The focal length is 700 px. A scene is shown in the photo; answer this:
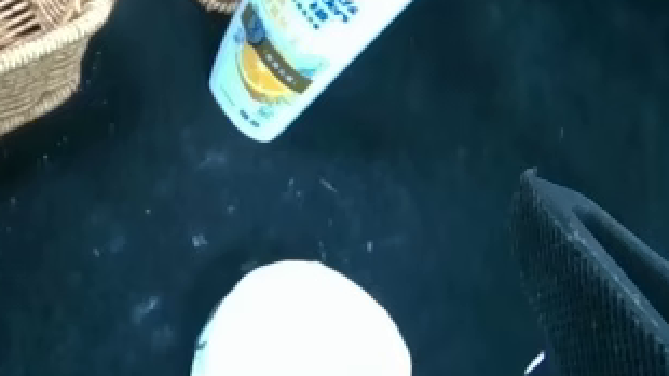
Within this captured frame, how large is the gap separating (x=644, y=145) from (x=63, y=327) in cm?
44.4

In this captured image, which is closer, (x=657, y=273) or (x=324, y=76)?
(x=657, y=273)

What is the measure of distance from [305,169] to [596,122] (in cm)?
25.1

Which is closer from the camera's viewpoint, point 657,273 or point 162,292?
point 657,273

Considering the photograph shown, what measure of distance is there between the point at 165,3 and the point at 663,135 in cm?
39.1

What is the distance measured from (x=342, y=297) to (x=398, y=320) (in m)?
0.067

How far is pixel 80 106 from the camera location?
34.0 cm

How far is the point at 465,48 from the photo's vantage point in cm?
50.6

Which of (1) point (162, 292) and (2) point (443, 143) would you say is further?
(2) point (443, 143)

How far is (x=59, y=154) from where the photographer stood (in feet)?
1.063

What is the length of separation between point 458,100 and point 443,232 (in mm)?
99

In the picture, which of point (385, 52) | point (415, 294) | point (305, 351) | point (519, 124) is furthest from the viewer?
point (519, 124)

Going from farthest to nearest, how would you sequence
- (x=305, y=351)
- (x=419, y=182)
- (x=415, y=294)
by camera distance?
(x=419, y=182) > (x=415, y=294) > (x=305, y=351)

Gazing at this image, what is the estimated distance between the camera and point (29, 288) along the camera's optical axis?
292 millimetres

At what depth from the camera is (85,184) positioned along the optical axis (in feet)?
1.067

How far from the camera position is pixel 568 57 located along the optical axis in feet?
1.838

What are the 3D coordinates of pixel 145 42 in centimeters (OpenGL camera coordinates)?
(-10.4, 8.0, -37.6)

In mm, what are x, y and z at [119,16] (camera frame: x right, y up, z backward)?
(-118, 95, -374)

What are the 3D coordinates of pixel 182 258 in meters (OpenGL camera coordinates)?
(-0.076, -0.035, -0.338)

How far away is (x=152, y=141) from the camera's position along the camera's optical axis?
354mm

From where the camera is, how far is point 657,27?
0.635 m

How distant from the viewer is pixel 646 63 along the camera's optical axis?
60.7 centimetres

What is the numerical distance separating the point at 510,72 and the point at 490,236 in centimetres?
13.2
